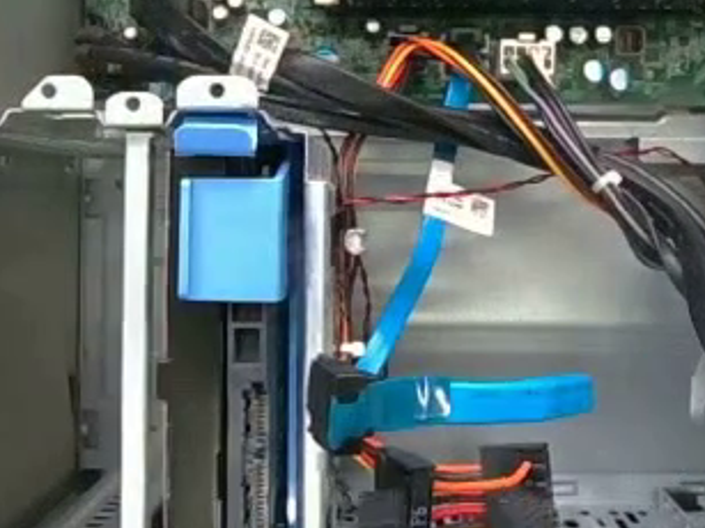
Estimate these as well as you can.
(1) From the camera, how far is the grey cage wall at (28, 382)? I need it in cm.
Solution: 30.0
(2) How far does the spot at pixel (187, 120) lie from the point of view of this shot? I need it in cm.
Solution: 19.3
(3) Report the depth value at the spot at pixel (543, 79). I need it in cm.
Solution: 28.7
